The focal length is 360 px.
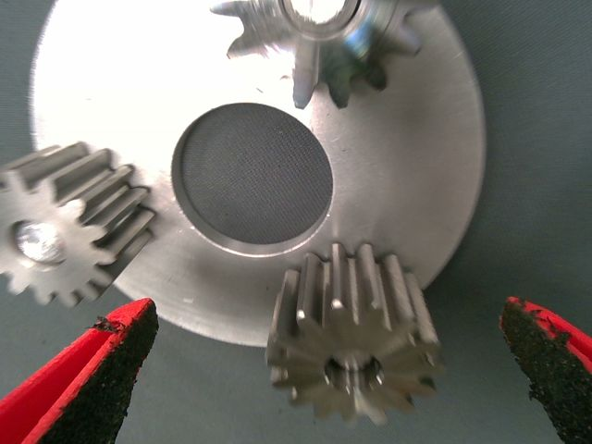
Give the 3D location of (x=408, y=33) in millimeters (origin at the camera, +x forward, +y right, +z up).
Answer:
(69, 21, 36)

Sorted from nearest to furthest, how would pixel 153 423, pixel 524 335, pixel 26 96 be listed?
pixel 524 335 < pixel 26 96 < pixel 153 423

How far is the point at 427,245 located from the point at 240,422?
133 mm

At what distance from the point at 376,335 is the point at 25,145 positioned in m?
0.13

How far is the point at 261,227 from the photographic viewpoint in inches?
4.87

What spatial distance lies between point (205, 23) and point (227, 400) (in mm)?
160

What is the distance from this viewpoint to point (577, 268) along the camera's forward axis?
126 mm

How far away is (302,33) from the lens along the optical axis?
0.232 ft

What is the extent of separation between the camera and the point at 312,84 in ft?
0.24

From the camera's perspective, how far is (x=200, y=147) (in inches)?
4.40

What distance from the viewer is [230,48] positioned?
0.08m

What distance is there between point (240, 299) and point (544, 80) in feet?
0.39

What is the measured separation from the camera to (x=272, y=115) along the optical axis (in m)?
0.11

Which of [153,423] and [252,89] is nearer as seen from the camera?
[252,89]

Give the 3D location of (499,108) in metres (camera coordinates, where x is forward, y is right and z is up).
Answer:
(0.103, 0.058, 0.032)

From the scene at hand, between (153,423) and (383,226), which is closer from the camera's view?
(383,226)

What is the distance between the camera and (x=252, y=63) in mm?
94

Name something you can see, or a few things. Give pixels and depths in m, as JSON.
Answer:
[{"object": "widest shiny steel conical gear", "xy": [354, 336], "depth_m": 0.095}]
